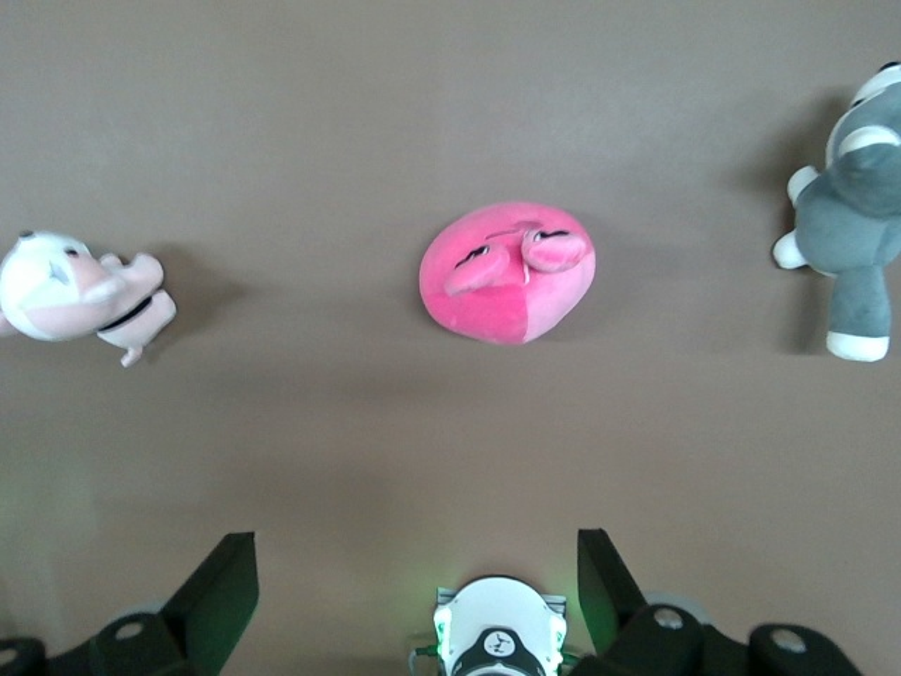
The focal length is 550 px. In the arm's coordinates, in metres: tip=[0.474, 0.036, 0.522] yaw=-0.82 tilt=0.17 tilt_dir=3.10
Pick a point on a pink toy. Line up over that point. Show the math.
Pink toy: pixel (508, 268)
Going straight down, the gripper lands at: (487, 307)
Error right in the image ≈ 0.023 m
Error up in the image ≈ 0.042 m
Image right, in the arm's axes = (cos(yaw), sin(yaw)) = (cos(-0.82), sin(-0.82)) = (0.682, -0.731)
Image up, in the arm's axes = (-sin(yaw), cos(yaw)) = (0.731, 0.682)
Move = error right × image right + error up × image up = 0.023 × (0.682, -0.731) + 0.042 × (0.731, 0.682) = (0.046, 0.012) m
New position = tip + move = (0.474, 0.036) + (0.046, 0.012) = (0.520, 0.048) m
Length of the move = √(0.046² + 0.012²) = 0.048 m
Already lined up (within 0.02 m)? 0.048 ≥ 0.02, so no
